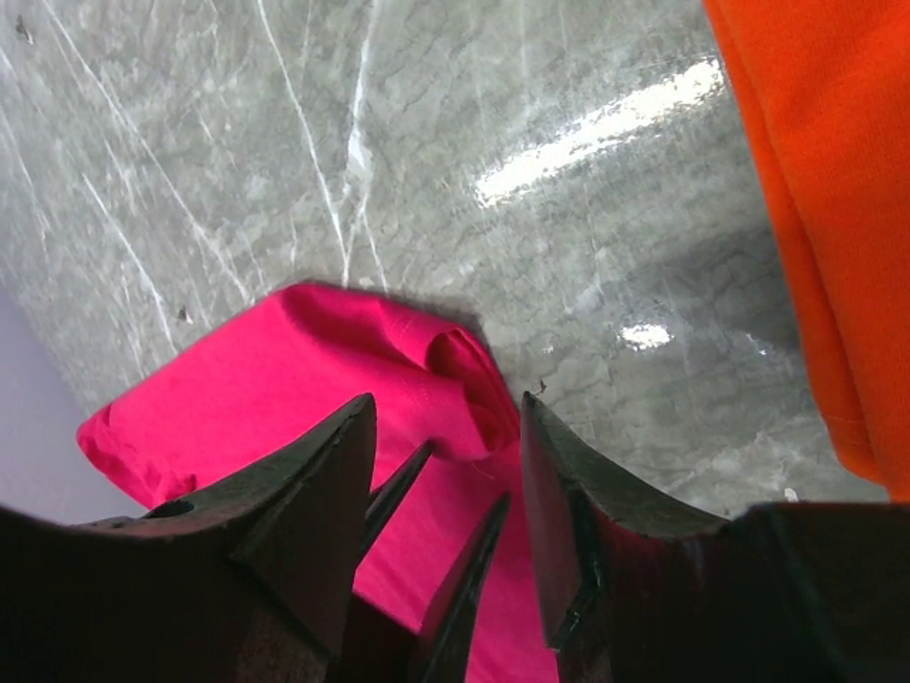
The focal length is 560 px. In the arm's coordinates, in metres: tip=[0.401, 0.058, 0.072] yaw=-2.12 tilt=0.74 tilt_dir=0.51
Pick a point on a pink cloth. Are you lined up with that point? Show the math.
Pink cloth: pixel (320, 345)
Spot straight below the gripper: (559, 324)
Offset right in the picture: about -0.107 m
Offset up in the picture: about -0.038 m
Picture right, in the arm's axes = (cos(yaw), sin(yaw)) = (cos(-2.12), sin(-2.12)) = (-0.522, -0.853)
Picture up, in the arm's axes = (-sin(yaw), cos(yaw)) = (0.853, -0.522)
Move = offset right * picture right + offset up * picture up = -0.107 * (-0.522, -0.853) + (-0.038) * (0.853, -0.522) = (0.023, 0.111) m
Target = tip + move = (0.401, 0.058) + (0.023, 0.111) = (0.424, 0.169) m
Length of the move = sqrt(0.023^2 + 0.111^2) = 0.113 m
Lined up (within 0.02 m)? 0.113 >= 0.02, so no
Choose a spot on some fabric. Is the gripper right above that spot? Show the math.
Fabric: pixel (819, 74)
Spot straight below the gripper: (559, 324)
Offset right in the picture: about 0.061 m
Offset up in the picture: about 0.083 m
Picture right, in the arm's axes = (cos(yaw), sin(yaw)) = (cos(-2.12), sin(-2.12)) = (-0.522, -0.853)
Picture up, in the arm's axes = (-sin(yaw), cos(yaw)) = (0.853, -0.522)
Move = offset right * picture right + offset up * picture up = 0.061 * (-0.522, -0.853) + 0.083 * (0.853, -0.522) = (0.039, -0.095) m
Target = tip + move = (0.401, 0.058) + (0.039, -0.095) = (0.440, -0.037) m
Length of the move = sqrt(0.039^2 + (-0.095)^2) = 0.103 m
Lined up (within 0.02 m)? 0.103 >= 0.02, so no
